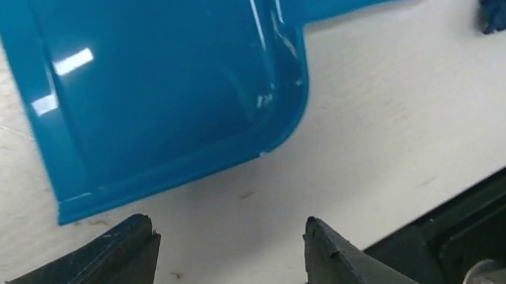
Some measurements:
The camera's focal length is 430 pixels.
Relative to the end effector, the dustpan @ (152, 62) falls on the left.
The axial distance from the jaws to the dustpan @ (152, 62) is 2.8in.
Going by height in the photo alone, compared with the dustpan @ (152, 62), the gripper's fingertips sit lower.
